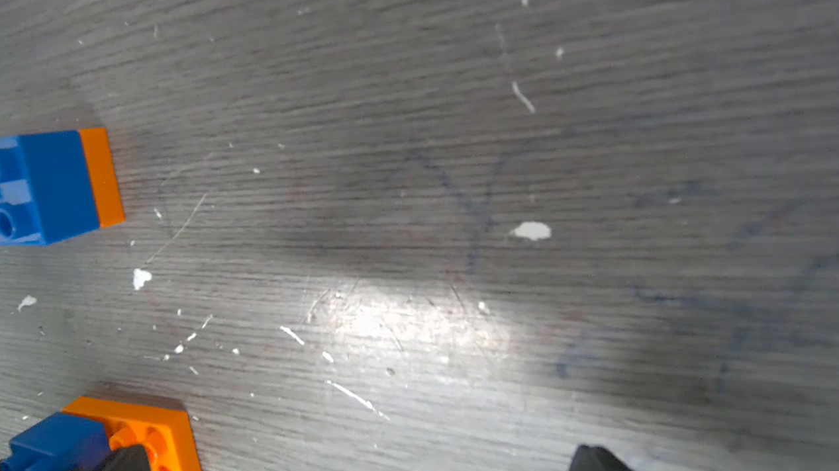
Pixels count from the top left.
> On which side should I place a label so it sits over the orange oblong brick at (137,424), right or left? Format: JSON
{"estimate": "left"}
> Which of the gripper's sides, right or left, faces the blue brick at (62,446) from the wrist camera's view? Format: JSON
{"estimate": "left"}
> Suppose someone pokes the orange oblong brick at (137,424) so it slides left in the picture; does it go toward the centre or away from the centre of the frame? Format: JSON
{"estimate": "away from the centre"}
